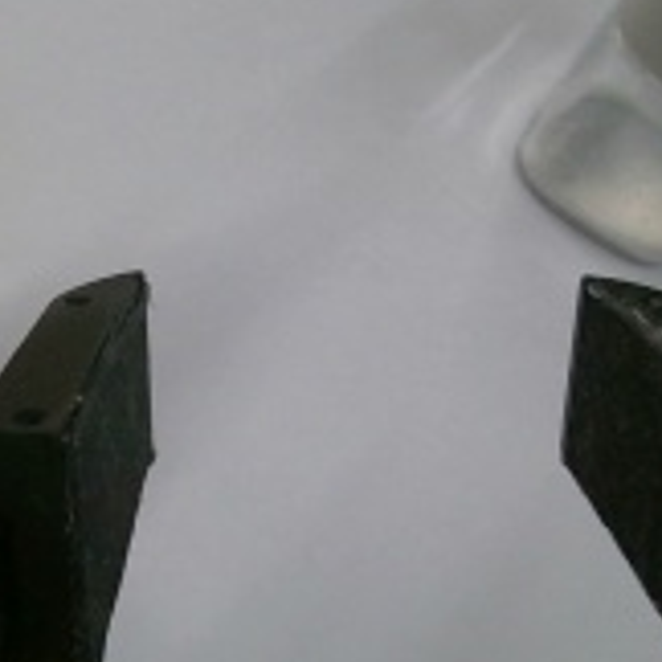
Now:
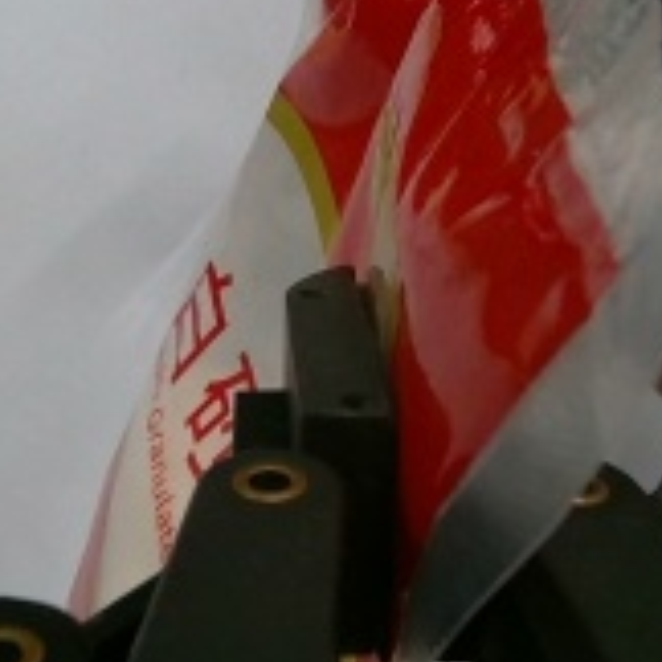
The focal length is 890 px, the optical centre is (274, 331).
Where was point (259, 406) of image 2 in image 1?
on the gripper
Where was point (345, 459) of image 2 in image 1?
on the gripper
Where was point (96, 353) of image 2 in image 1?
[398, 152]
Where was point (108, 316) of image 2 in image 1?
[411, 116]
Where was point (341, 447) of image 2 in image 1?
on the gripper
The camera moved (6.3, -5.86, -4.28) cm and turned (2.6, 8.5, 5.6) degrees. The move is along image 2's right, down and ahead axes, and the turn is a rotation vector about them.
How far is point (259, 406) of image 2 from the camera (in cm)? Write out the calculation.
Same point in image 1: it moves with the camera, so can't triangulate
Estimated depth ≈ 9.6 cm
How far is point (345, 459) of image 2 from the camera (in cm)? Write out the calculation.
Same point in image 1: it moves with the camera, so can't triangulate
Estimated depth ≈ 8.3 cm
